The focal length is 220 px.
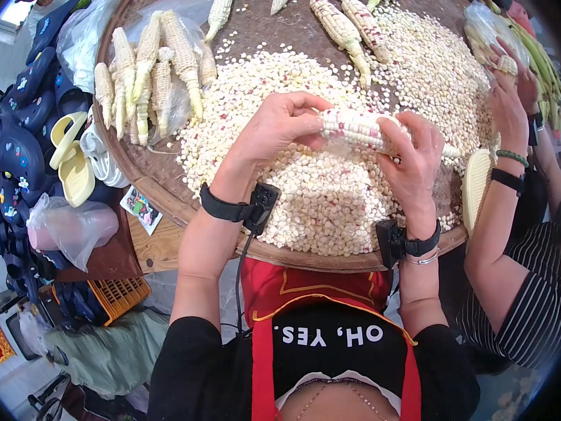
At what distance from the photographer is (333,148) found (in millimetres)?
309

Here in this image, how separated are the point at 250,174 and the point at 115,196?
1.456 feet

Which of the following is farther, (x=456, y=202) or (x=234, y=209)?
(x=456, y=202)

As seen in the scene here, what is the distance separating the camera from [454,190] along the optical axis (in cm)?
32.1

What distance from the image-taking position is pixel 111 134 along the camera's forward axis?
0.303 m

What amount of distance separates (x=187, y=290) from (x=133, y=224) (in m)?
0.292

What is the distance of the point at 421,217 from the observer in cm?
23.3

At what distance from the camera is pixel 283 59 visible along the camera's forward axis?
31.2 centimetres

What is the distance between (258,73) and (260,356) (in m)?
0.407

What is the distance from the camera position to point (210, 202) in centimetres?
24.0

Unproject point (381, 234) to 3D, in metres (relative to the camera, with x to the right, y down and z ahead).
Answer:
(0.149, 0.035, 0.292)

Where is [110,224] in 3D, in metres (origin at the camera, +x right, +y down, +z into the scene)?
(-0.389, 0.035, 0.381)

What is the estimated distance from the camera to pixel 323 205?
1.062ft

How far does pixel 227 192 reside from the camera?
236 millimetres

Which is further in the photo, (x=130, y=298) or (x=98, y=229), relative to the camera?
(x=130, y=298)

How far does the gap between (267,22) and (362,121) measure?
1.080 ft

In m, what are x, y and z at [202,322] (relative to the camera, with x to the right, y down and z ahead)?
(-0.087, 0.128, 0.208)

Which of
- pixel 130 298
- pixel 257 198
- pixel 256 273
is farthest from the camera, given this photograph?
pixel 130 298

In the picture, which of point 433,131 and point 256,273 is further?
point 256,273

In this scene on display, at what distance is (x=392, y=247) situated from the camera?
10.87 inches

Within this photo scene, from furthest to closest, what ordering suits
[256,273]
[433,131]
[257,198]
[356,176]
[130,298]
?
[130,298] > [256,273] > [356,176] > [257,198] > [433,131]

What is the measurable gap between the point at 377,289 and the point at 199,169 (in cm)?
44.4

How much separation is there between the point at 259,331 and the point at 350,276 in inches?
10.57
